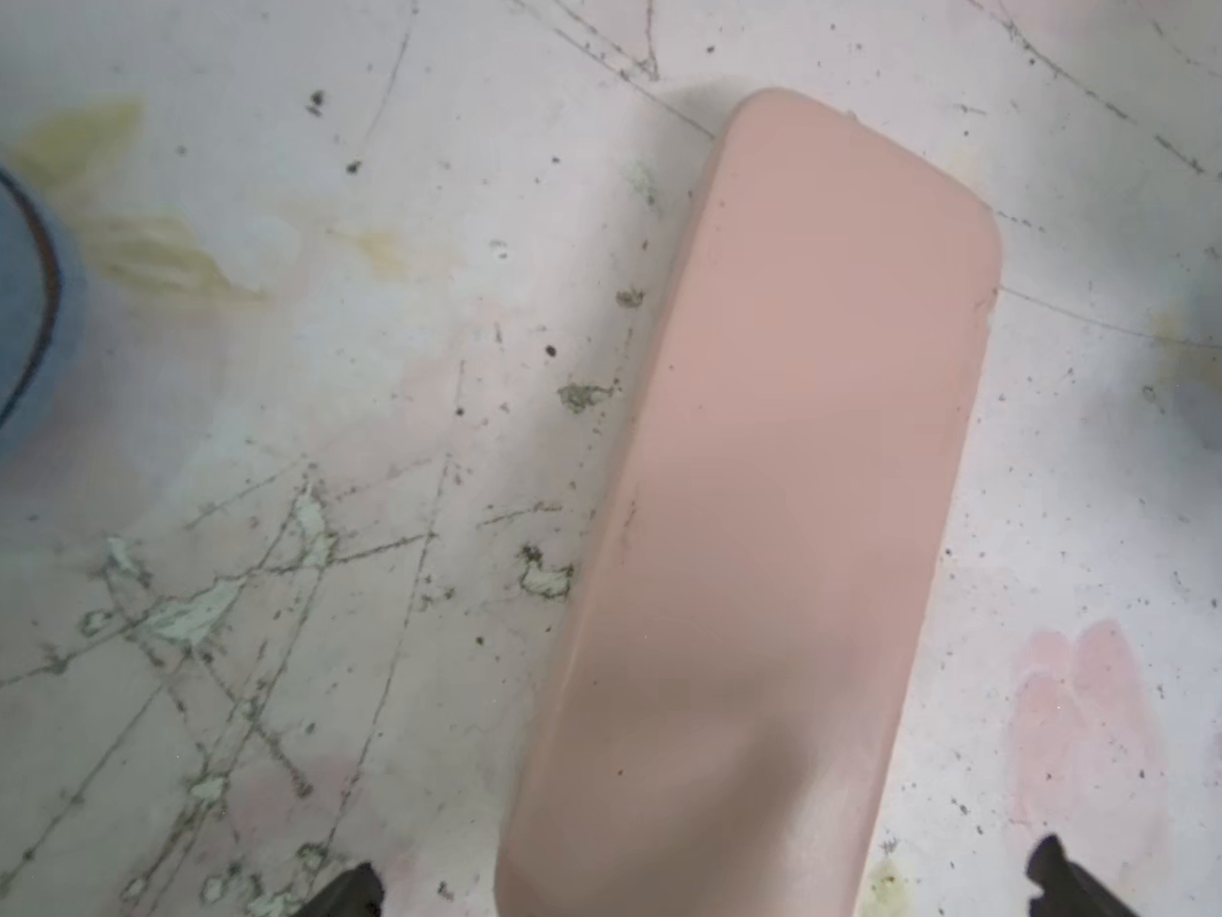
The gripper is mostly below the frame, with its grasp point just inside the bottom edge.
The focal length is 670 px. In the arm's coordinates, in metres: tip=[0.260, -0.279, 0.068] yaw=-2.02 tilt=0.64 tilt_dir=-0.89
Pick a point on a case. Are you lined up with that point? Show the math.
Case: pixel (750, 567)
Where the gripper would land if lowered vertically: (667, 844)
Error right in the image ≈ 0.015 m
Error up in the image ≈ 0.046 m
Image right, in the arm's axes = (cos(yaw), sin(yaw)) = (cos(-2.02), sin(-2.02)) = (-0.434, -0.901)
Image up, in the arm's axes = (-sin(yaw), cos(yaw)) = (0.901, -0.434)
Move = error right × image right + error up × image up = 0.015 × (-0.434, -0.901) + 0.046 × (0.901, -0.434) = (0.035, -0.033) m
New position = tip + move = (0.260, -0.279) + (0.035, -0.033) = (0.295, -0.312) m
Length of the move = √(0.035² + (-0.033)²) = 0.048 m
Lined up (within 0.02 m)? 0.048 ≥ 0.02, so no
